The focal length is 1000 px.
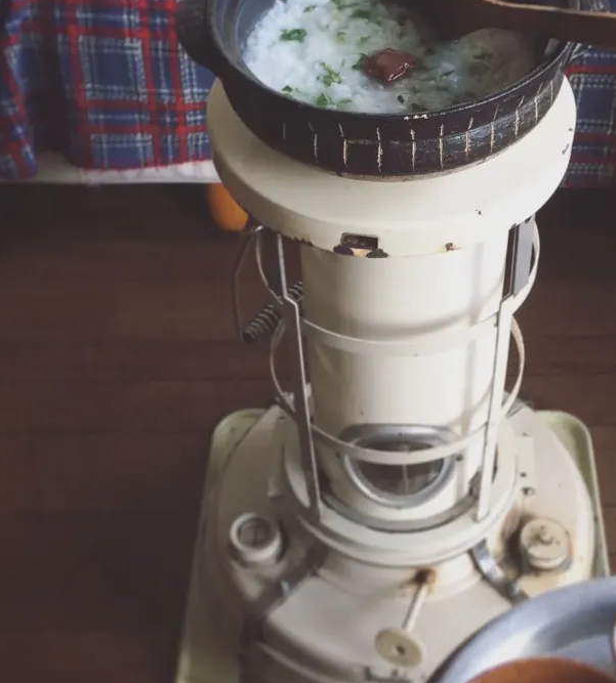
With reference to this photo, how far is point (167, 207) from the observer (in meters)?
1.76

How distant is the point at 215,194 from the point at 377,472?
0.70m

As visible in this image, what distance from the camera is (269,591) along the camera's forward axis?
3.69 ft

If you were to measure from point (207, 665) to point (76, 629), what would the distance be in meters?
0.18

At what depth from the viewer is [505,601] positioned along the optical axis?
111cm

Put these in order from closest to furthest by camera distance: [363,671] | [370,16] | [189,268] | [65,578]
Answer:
[370,16]
[363,671]
[65,578]
[189,268]

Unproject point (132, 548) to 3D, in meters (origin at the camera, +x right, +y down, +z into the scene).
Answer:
(-0.22, 0.27, 1.31)

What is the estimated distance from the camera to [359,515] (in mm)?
1089

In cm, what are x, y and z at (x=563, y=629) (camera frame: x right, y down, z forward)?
(16, 18, 62)

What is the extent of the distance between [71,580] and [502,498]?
557 mm

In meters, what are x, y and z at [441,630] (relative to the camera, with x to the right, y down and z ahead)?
(0.15, 0.32, 1.09)

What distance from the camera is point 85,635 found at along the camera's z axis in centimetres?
124

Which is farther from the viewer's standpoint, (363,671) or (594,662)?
(363,671)

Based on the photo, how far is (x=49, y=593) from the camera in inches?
50.3

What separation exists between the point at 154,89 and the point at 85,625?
2.36 ft

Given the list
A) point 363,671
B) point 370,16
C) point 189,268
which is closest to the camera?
point 370,16

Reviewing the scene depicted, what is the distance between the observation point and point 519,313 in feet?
5.07

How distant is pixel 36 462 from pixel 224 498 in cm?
32

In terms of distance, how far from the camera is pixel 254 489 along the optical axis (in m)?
1.24

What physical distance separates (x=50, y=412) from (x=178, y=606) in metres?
0.38

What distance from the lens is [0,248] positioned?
1714 mm

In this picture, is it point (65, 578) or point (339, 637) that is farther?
point (65, 578)

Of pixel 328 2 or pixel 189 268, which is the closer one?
pixel 328 2
